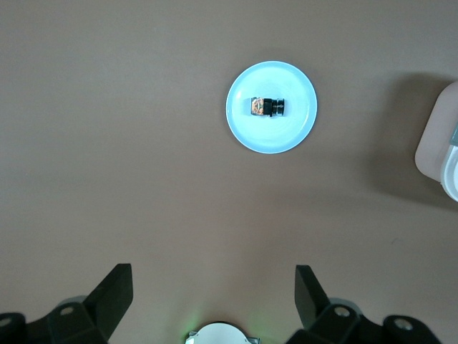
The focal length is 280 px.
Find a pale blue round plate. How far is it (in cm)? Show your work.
Position in the image: (269, 79)
Edge pixels: (271, 61), (271, 153)
Size in the image = 153 − 61 = 92 px
True size ≈ 18.5 cm
Depth = focal length × true size ÷ size in the image = 280 × 18.5 ÷ 92 = 56.3 cm
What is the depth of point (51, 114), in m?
0.627
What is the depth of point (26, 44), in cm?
59.7
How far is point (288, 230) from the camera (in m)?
0.645
